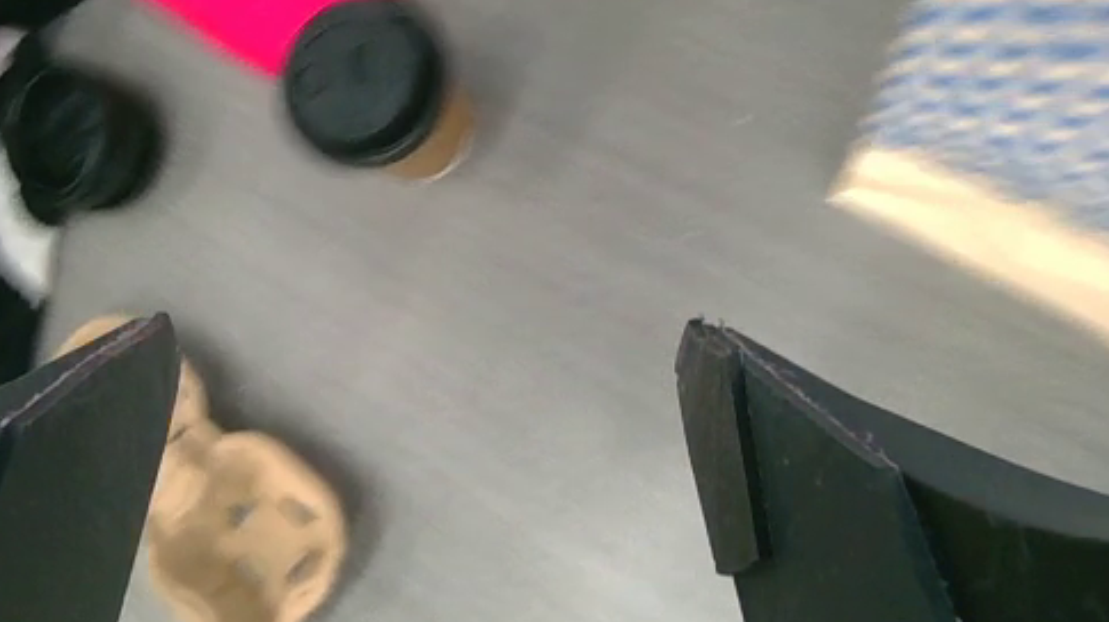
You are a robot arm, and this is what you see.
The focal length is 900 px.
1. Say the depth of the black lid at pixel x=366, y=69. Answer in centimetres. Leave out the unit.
42.3
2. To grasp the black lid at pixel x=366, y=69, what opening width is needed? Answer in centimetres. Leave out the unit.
8.2
